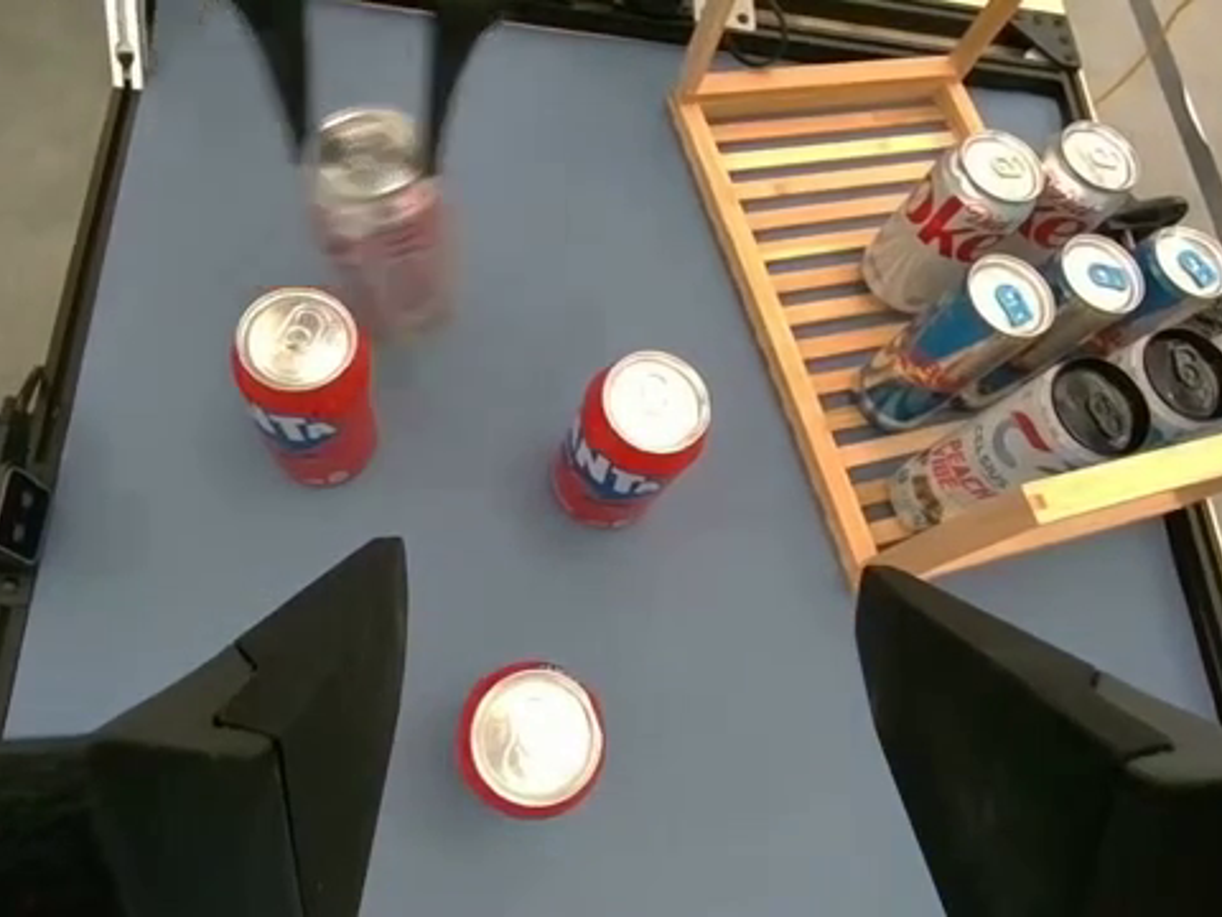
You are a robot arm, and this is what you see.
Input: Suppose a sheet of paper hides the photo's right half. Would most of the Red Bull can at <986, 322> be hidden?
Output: Yes.
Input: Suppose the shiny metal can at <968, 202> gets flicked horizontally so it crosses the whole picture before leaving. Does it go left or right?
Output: Left.
